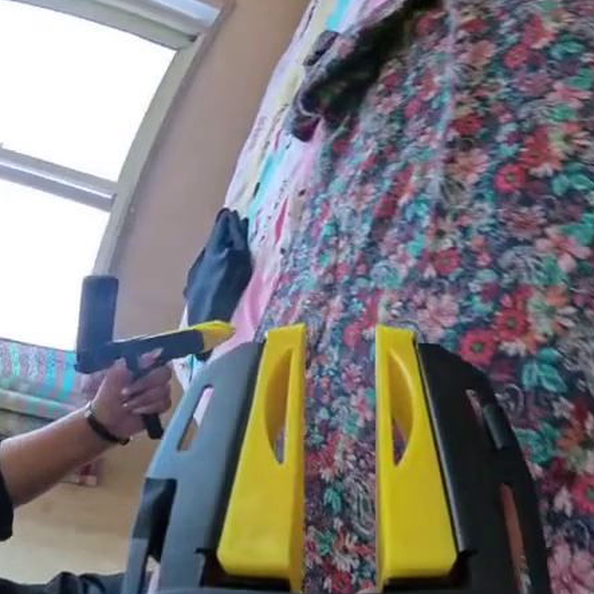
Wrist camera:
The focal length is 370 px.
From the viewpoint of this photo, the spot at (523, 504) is 6 centimetres away.
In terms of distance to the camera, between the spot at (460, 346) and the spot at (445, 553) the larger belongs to the spot at (460, 346).
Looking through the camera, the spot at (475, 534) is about 5 centimetres away.
